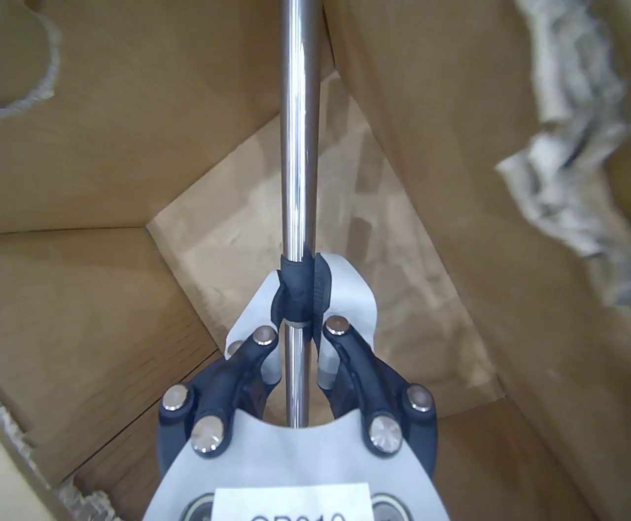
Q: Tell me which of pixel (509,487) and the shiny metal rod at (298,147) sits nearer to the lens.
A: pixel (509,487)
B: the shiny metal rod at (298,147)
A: B: the shiny metal rod at (298,147)
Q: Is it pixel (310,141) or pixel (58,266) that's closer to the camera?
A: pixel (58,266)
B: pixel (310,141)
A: B: pixel (310,141)
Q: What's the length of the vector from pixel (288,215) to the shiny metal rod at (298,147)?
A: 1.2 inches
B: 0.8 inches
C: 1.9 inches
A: A: 1.2 inches
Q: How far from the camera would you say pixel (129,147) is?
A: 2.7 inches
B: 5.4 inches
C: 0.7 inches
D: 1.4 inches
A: B: 5.4 inches
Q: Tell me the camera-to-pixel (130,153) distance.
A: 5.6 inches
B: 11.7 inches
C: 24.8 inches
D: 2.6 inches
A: A: 5.6 inches
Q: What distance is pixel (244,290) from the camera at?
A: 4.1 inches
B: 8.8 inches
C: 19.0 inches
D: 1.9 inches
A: B: 8.8 inches
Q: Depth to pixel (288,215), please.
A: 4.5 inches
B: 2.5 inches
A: A: 4.5 inches
